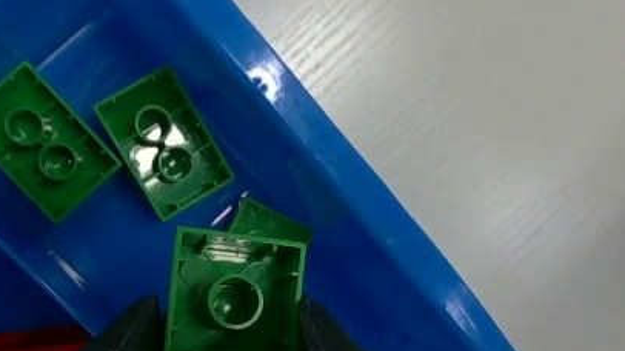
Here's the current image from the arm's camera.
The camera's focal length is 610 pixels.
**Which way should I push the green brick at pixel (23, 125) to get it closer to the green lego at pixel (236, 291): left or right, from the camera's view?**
Right

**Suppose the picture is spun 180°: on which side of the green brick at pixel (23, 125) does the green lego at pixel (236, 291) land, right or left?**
Left

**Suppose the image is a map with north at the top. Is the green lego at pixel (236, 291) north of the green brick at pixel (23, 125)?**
No

